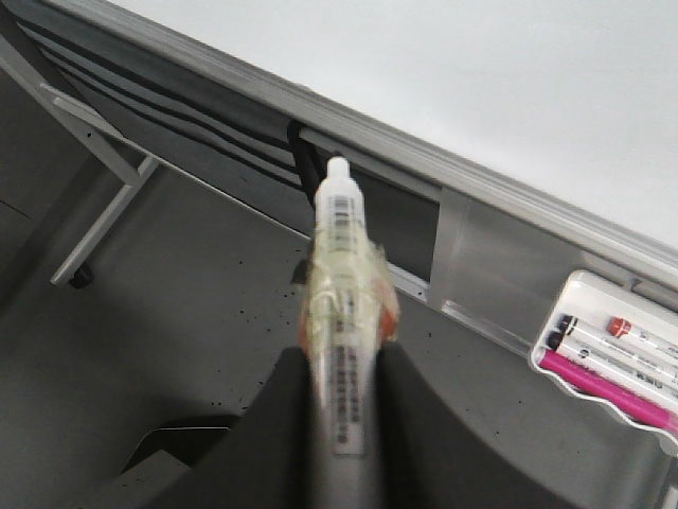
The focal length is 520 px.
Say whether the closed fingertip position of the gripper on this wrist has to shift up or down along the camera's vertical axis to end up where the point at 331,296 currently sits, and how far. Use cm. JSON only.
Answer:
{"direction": "up", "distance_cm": 2.0}

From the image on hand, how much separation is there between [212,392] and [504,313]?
0.724m

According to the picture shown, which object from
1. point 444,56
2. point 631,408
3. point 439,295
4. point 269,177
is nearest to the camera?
point 444,56

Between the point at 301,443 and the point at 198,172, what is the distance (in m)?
0.671

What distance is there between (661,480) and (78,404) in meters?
1.162

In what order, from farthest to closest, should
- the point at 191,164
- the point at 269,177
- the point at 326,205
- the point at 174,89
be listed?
the point at 191,164 → the point at 269,177 → the point at 174,89 → the point at 326,205

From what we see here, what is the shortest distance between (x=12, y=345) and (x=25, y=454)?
245mm

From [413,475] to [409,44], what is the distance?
0.242 metres

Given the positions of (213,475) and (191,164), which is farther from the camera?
(191,164)

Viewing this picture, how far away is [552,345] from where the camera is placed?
0.393m

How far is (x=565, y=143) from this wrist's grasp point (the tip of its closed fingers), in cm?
19.4

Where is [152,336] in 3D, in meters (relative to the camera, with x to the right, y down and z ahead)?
(-0.424, 0.206, 1.154)

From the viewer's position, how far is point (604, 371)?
1.258 feet

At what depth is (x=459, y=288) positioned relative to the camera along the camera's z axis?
1.908 feet

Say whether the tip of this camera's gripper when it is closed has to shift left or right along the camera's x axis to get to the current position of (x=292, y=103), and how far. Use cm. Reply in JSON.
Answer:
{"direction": "left", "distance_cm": 3.2}

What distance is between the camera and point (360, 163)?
0.436 metres

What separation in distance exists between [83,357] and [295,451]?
123.4 centimetres

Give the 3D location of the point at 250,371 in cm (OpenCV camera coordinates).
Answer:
(-19.7, 27.1, 109.9)

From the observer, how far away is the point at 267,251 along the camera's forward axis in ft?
3.915

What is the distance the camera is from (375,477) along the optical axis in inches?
3.51

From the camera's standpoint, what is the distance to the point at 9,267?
45.75 inches

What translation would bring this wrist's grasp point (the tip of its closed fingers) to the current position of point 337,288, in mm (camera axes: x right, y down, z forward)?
(-2, -21, 1)

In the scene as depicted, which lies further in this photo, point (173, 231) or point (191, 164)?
point (173, 231)

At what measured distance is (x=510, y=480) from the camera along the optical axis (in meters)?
0.066

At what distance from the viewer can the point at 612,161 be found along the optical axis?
0.819 ft

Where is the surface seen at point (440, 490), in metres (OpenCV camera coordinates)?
(0.012, 0.030, 0.064)

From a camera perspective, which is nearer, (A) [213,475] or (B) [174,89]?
(A) [213,475]
